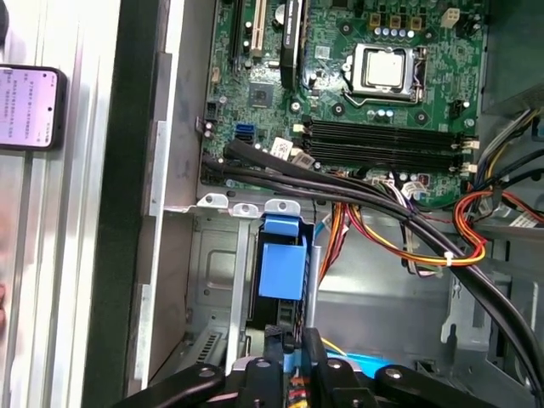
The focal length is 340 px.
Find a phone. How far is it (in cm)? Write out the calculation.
Location: (32, 91)
Edges: (33, 66), (33, 150)
Span in the image = 150 - 66 = 84 px
Actual span ~ 8.0 cm
Depth = focal length * actual span / span in the image = 340 * 8.0 / 84 = 32.4 cm
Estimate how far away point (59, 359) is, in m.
0.326
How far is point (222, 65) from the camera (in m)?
0.308
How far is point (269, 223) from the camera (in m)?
0.160
